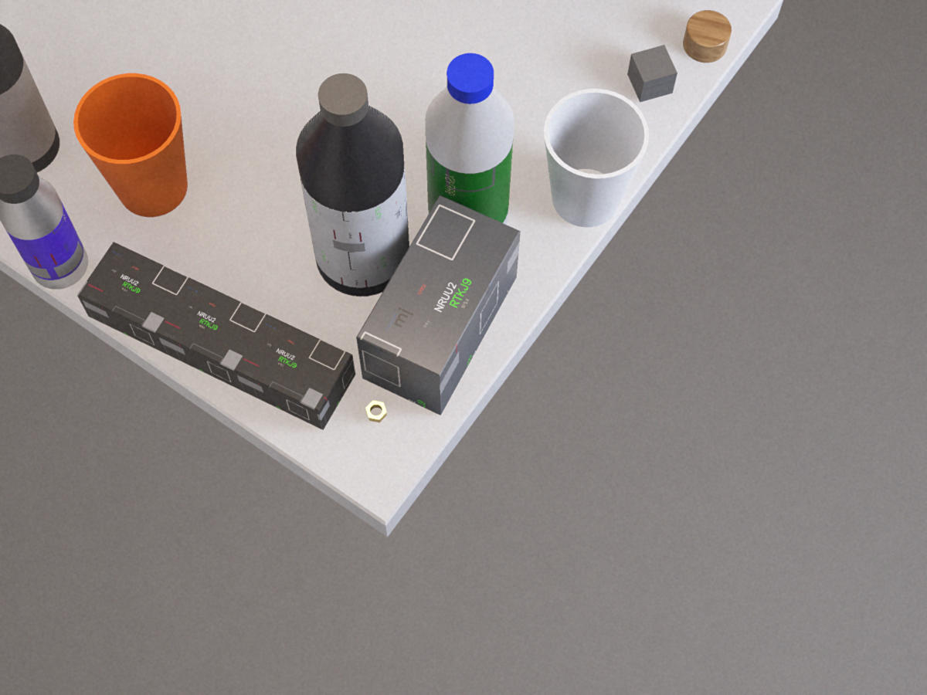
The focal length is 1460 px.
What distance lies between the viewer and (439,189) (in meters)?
1.014

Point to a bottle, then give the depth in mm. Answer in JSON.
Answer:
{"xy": [470, 140], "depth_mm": 953}

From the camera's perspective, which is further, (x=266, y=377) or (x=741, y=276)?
(x=741, y=276)

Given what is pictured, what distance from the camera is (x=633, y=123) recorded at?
3.393 ft

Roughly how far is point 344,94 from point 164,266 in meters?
0.223

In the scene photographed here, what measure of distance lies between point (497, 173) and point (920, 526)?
100.5 centimetres

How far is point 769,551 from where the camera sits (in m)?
1.762

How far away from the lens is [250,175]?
110.4cm

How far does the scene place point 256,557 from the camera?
1.756m

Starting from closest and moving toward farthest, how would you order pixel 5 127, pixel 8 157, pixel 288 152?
pixel 8 157
pixel 5 127
pixel 288 152

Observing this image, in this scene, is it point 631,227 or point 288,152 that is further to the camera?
point 631,227

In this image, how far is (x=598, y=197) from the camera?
1.033 meters

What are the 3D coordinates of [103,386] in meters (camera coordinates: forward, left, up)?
(1.846, 0.454, -0.049)

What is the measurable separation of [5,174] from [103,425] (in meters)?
0.906

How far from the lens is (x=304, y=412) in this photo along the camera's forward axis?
3.297ft

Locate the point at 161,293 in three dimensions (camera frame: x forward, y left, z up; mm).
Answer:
(1023, 211, 38)

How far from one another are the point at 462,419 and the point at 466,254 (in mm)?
117

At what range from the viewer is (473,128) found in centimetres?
94.8
